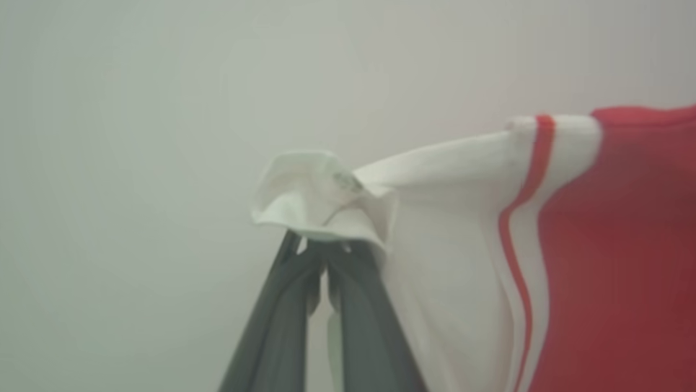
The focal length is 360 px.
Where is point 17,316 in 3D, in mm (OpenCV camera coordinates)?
(-328, 121, 328)

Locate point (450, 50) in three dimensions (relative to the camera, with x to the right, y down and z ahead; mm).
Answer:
(88, -126, 301)

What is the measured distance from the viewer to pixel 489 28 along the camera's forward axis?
0.301m

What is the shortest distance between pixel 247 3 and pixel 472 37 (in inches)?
7.52

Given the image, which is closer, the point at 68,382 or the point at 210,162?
the point at 210,162

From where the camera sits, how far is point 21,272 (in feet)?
1.033

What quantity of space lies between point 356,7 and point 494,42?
0.124 meters

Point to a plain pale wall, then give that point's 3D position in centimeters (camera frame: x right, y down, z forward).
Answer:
(92, 115), at (-21.3, -6.7, 27.9)

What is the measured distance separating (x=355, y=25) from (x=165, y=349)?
0.346 m

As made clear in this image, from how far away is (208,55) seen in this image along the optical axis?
278 mm

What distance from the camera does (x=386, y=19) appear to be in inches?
11.47

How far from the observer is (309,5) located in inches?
11.12

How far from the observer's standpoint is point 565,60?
31.1 centimetres

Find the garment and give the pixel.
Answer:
(655,274)

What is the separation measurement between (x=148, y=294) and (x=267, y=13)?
0.271 meters

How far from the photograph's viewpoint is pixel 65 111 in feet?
0.906

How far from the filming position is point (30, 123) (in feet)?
0.907

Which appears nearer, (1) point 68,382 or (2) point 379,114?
(2) point 379,114
